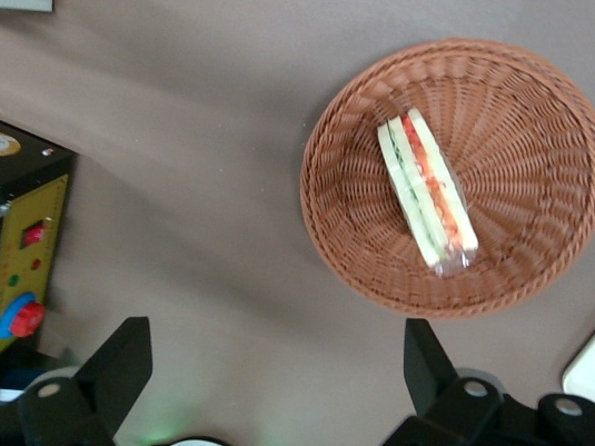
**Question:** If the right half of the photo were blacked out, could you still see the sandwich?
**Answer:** No.

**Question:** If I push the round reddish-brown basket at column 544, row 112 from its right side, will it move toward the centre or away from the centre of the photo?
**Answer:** Toward the centre.

